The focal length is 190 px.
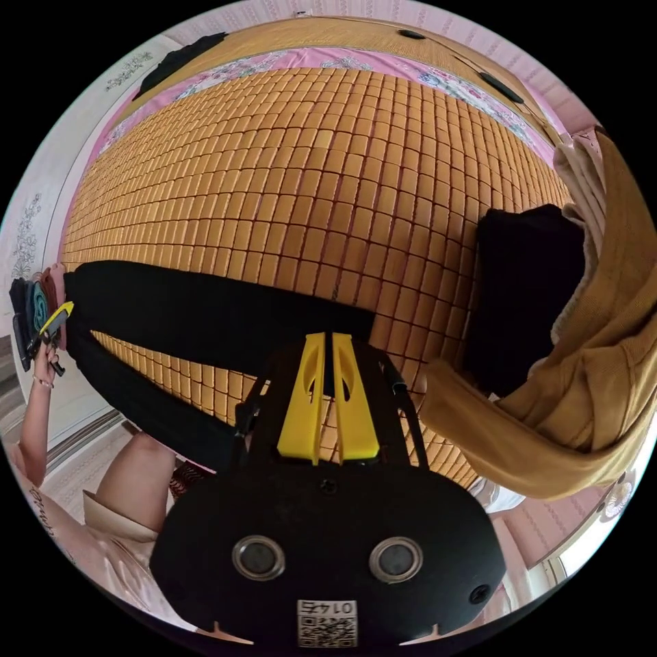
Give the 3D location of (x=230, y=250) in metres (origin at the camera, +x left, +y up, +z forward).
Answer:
(0.133, 0.113, 0.221)

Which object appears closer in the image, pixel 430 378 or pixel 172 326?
pixel 430 378

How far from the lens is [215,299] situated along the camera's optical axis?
23.0cm

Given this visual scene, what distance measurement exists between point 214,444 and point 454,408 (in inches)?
14.27

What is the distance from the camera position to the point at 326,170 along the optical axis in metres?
0.191

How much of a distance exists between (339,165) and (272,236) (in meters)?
0.129

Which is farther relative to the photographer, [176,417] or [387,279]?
[176,417]

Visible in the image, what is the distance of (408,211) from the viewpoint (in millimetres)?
198

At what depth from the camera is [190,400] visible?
10.36 inches

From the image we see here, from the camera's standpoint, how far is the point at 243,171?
19.7cm

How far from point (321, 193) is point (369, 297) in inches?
5.67

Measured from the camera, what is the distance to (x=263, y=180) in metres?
0.198

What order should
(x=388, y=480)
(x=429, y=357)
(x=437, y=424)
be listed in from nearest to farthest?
1. (x=388, y=480)
2. (x=437, y=424)
3. (x=429, y=357)

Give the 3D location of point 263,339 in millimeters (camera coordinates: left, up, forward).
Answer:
(84, -5, 232)

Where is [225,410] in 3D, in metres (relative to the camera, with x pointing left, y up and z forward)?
(0.162, -0.116, 0.258)

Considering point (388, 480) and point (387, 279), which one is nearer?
point (388, 480)

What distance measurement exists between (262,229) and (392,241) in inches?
6.38

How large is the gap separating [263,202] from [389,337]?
237 millimetres

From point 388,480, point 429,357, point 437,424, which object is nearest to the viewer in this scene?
point 388,480

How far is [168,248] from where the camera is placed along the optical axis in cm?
22.6

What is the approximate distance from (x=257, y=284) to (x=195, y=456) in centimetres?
36.3

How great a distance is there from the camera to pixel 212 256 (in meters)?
0.224

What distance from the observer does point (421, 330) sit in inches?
8.76
